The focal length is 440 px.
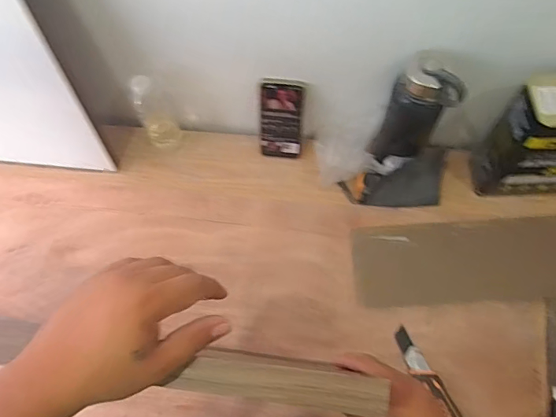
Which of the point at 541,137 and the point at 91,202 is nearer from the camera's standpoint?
the point at 541,137

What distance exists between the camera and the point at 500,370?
27.04 inches

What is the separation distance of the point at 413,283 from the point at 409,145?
0.230 m

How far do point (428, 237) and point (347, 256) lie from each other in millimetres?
142

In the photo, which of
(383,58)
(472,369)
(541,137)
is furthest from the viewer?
(383,58)

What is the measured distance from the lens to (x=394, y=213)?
79.2 centimetres

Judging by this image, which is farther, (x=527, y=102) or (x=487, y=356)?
(x=487, y=356)

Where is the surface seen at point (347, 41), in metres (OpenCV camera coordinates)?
(0.121, -0.292, 0.774)

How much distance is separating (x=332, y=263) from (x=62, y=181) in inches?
21.50

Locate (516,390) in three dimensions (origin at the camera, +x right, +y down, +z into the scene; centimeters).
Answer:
(36.2, 27.7, 67.4)

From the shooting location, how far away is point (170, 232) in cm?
82.3

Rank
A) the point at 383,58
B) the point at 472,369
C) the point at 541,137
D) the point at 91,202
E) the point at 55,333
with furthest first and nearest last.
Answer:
1. the point at 91,202
2. the point at 383,58
3. the point at 472,369
4. the point at 541,137
5. the point at 55,333

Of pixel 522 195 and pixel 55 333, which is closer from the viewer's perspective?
pixel 55 333

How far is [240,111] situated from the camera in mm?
866

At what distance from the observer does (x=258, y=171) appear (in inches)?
33.36

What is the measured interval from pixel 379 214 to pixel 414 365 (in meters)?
0.257

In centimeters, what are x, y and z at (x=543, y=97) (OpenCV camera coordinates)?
(37.3, -15.6, 62.4)

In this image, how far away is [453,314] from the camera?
71.8cm

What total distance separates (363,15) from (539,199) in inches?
17.55

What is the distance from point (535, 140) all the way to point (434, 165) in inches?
6.75

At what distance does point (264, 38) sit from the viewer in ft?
2.623

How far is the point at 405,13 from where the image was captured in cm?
73.3

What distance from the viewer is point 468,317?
2.340 feet
